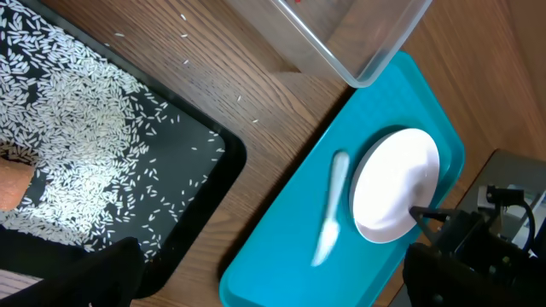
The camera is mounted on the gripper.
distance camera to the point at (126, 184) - 0.269 m
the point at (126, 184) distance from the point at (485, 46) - 0.583 m
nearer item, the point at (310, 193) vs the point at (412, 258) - the point at (412, 258)
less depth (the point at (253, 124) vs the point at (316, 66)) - the point at (316, 66)
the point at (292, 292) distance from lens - 0.412 m
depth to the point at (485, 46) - 0.468 m
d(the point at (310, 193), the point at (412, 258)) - 0.285 m
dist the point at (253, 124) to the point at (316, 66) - 0.093 m
